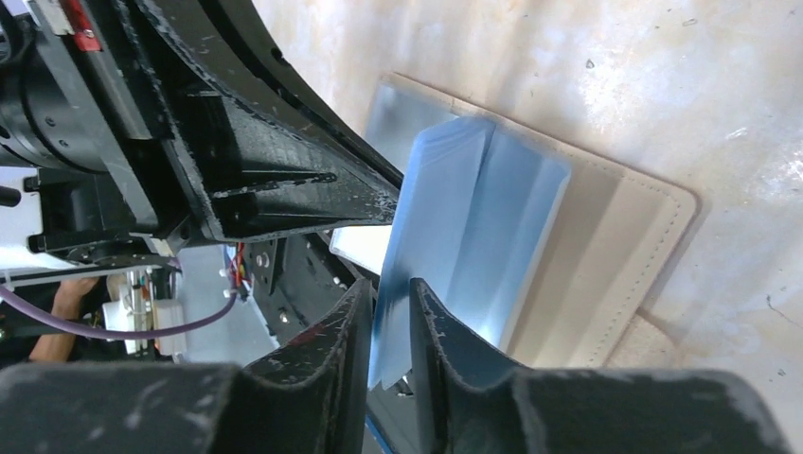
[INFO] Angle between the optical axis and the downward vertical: 51 deg
